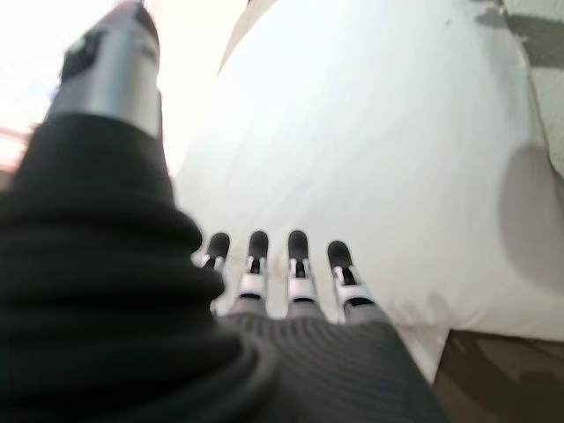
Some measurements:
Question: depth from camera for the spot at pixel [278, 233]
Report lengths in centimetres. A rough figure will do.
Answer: 48 cm.

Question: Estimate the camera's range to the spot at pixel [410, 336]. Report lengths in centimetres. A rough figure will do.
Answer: 42 cm.

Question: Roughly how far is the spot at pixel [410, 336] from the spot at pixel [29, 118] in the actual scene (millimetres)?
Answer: 2557 mm.

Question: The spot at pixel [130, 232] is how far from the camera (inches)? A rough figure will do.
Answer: 2 in.

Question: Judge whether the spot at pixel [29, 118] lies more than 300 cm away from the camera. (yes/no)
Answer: No.

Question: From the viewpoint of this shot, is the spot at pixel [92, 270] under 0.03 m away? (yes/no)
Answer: No.

